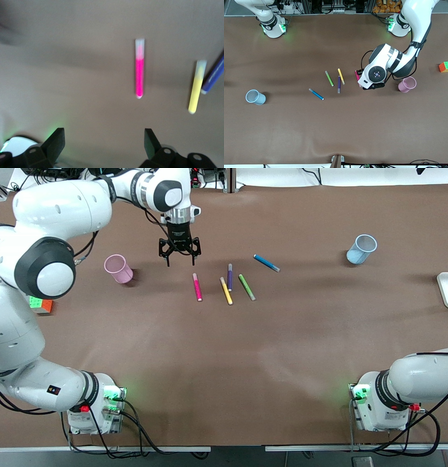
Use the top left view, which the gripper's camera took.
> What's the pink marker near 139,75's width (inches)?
0.7 inches
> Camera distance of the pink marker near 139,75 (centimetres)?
27.7 centimetres
